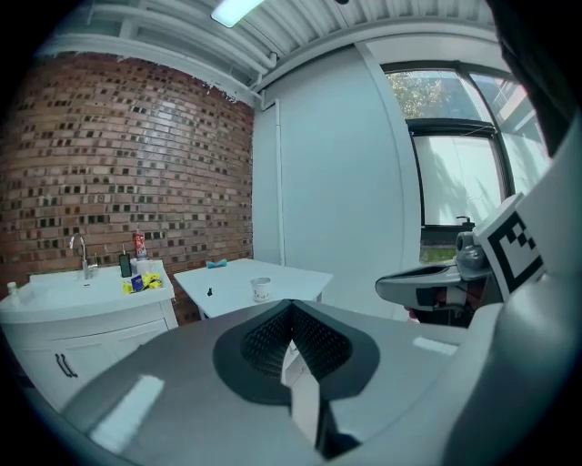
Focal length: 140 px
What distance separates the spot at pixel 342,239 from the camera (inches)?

34.7 in

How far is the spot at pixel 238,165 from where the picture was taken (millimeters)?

1229 mm

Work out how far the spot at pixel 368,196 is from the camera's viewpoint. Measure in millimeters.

765 mm

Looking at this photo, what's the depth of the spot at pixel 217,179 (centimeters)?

107.2 cm

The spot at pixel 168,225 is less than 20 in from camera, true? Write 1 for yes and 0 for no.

0

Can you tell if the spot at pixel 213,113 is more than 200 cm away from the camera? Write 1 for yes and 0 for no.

0

